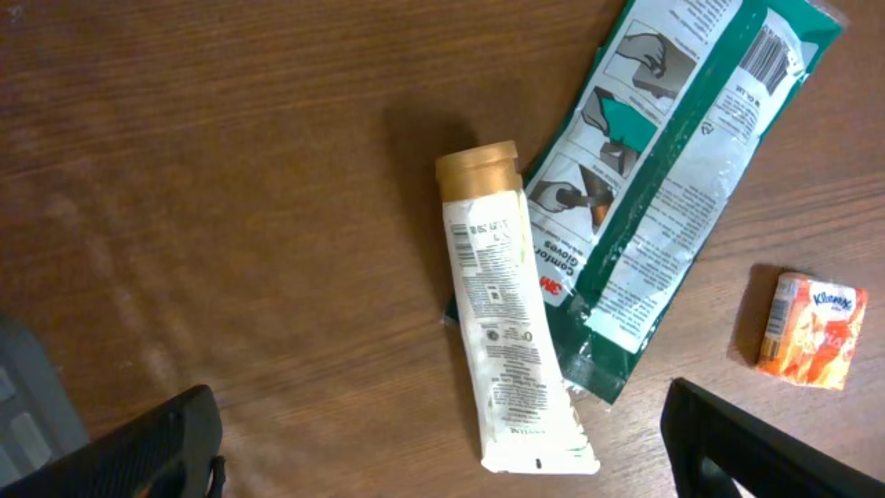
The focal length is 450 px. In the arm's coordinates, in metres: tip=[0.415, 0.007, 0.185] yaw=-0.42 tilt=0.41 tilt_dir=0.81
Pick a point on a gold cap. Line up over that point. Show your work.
Gold cap: at (477, 173)
Where the gripper would land: (399, 279)
Offset right in the picture ≈ 0.039 m
Offset up in the picture ≈ 0.064 m
Picture right, in the arm's axes = (cos(yaw), sin(yaw)) = (cos(-0.42), sin(-0.42)) = (0.913, -0.408)
Picture up, in the arm's axes = (-sin(yaw), cos(yaw)) = (0.408, 0.913)
Move = offset right × picture right + offset up × picture up = 0.039 × (0.913, -0.408) + 0.064 × (0.408, 0.913) = (0.062, 0.043) m
Target = tip + move = (0.415, 0.007) + (0.062, 0.043) = (0.477, 0.050) m
Length of the move = √(0.062² + 0.043²) = 0.075 m
Lined up before moving (within 0.02 m)? 0.075 ≥ 0.02, so no
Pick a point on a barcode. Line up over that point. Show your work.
Barcode: at (766, 62)
Where the gripper would land: (399, 279)
Offset right in the picture ≈ 0.241 m
Offset up in the picture ≈ 0.144 m
Picture right, in the arm's axes = (cos(yaw), sin(yaw)) = (cos(-0.42), sin(-0.42)) = (0.913, -0.408)
Picture up, in the arm's axes = (-sin(yaw), cos(yaw)) = (0.408, 0.913)
Move = offset right × picture right + offset up × picture up = 0.241 × (0.913, -0.408) + 0.144 × (0.408, 0.913) = (0.279, 0.033) m
Target = tip + move = (0.415, 0.007) + (0.279, 0.033) = (0.694, 0.040) m
Length of the move = √(0.279² + 0.033²) = 0.281 m
Lined up before moving (within 0.02 m)? 0.281 ≥ 0.02, so no
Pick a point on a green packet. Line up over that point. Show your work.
Green packet: at (705, 64)
Where the gripper would land: (399, 279)
Offset right in the picture ≈ 0.197 m
Offset up in the picture ≈ 0.140 m
Picture right, in the arm's axes = (cos(yaw), sin(yaw)) = (cos(-0.42), sin(-0.42)) = (0.913, -0.408)
Picture up, in the arm's axes = (-sin(yaw), cos(yaw)) = (0.408, 0.913)
Move = offset right × picture right + offset up × picture up = 0.197 × (0.913, -0.408) + 0.140 × (0.408, 0.913) = (0.237, 0.047) m
Target = tip + move = (0.415, 0.007) + (0.237, 0.047) = (0.652, 0.054) m
Length of the move = √(0.237² + 0.047²) = 0.242 m
Lined up before moving (within 0.02 m)? 0.242 ≥ 0.02, so no
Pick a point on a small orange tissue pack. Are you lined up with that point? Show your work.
Small orange tissue pack: at (816, 317)
Where the gripper would land: (399, 279)
Offset right in the picture ≈ 0.289 m
Offset up in the picture ≈ -0.027 m
Picture right, in the arm's axes = (cos(yaw), sin(yaw)) = (cos(-0.42), sin(-0.42)) = (0.913, -0.408)
Picture up, in the arm's axes = (-sin(yaw), cos(yaw)) = (0.408, 0.913)
Move = offset right × picture right + offset up × picture up = 0.289 × (0.913, -0.408) + (-0.027) × (0.408, 0.913) = (0.253, -0.143) m
Target = tip + move = (0.415, 0.007) + (0.253, -0.143) = (0.668, -0.136) m
Length of the move = √(0.253² + (-0.143)²) = 0.291 m
Lined up (within 0.02 m)? 0.291 ≥ 0.02, so no
